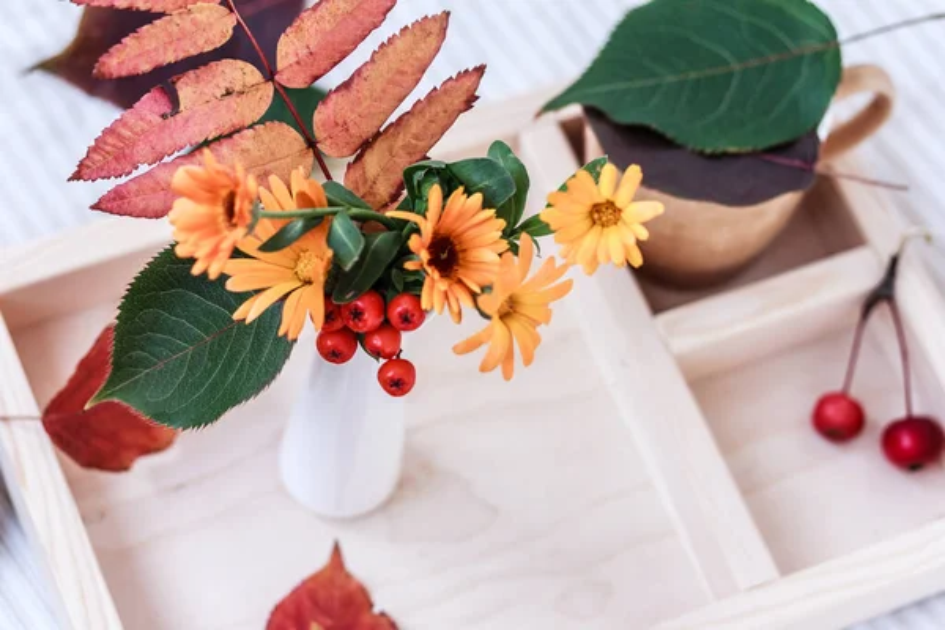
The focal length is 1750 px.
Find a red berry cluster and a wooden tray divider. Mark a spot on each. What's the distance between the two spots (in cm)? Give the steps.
Red berry cluster: at (849, 413), depth ≈ 81.4 cm
Wooden tray divider: at (662, 410), depth ≈ 77.3 cm
Offset across the image ≈ 9.2 cm
Depth offset = 81.4 − 77.3 = 4.1 cm
Total distance = √(offset across the image² + depth offset²) = √(9.2² + 4.1²) = 10.1 cm
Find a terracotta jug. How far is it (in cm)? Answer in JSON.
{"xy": [745, 229], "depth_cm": 79.5}
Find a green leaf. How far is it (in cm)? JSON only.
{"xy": [189, 347], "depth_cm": 59.5}
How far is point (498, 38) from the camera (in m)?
0.926
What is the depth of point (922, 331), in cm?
80.0
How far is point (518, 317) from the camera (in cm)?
56.9
